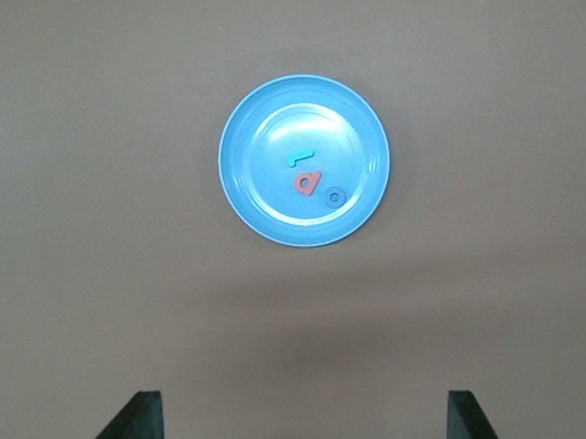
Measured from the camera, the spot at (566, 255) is 0.565 m away.
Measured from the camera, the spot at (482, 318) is 0.585 m away.
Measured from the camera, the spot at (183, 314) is 0.620 m away.
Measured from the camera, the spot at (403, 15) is 0.549 m away.
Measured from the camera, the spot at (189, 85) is 0.583 m away.
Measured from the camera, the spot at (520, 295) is 0.576 m away.
